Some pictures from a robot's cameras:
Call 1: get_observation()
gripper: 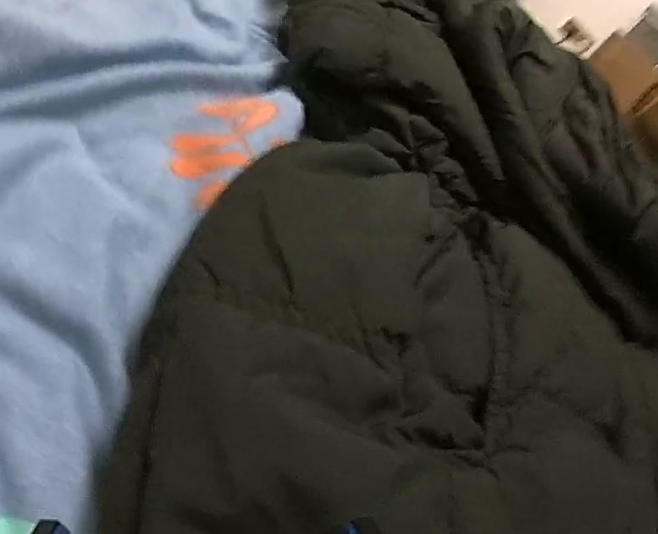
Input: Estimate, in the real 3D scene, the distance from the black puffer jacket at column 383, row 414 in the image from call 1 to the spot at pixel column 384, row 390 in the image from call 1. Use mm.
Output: 8 mm.
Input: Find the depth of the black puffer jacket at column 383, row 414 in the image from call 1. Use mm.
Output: 166 mm.
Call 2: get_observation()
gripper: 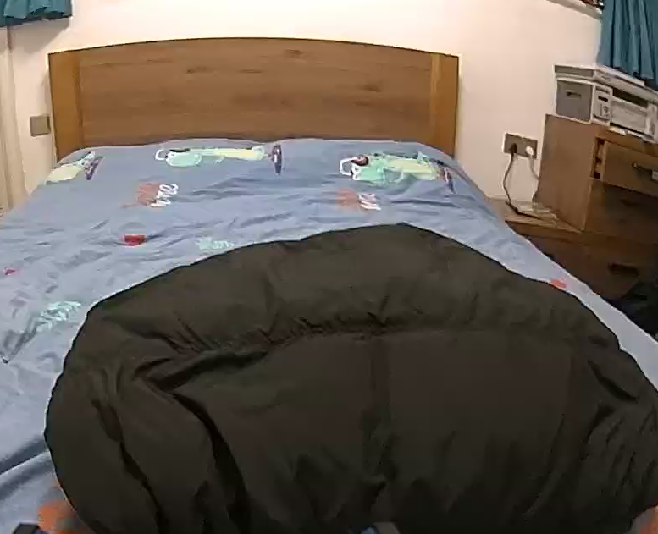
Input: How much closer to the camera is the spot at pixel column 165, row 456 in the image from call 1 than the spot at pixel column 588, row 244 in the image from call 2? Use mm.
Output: 1777 mm.
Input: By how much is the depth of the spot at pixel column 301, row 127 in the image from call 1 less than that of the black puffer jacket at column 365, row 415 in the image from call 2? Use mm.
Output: 49 mm.
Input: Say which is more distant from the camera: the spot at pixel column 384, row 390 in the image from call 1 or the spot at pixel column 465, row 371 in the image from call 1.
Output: The spot at pixel column 465, row 371 in the image from call 1.
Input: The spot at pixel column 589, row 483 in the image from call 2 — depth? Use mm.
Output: 348 mm.
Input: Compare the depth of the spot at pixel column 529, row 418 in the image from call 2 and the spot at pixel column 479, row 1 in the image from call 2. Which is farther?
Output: The spot at pixel column 479, row 1 in the image from call 2.
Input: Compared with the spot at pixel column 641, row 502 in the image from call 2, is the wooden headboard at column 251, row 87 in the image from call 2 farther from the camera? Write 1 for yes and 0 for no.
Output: 1
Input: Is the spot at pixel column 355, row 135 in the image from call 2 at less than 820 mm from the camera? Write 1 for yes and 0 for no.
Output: 0
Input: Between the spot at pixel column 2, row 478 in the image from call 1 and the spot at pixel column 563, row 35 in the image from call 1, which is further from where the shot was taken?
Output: The spot at pixel column 563, row 35 in the image from call 1.
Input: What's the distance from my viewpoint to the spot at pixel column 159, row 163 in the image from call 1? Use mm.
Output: 242 mm.
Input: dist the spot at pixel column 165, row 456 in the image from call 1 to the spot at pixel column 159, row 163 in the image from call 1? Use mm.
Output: 157 mm.
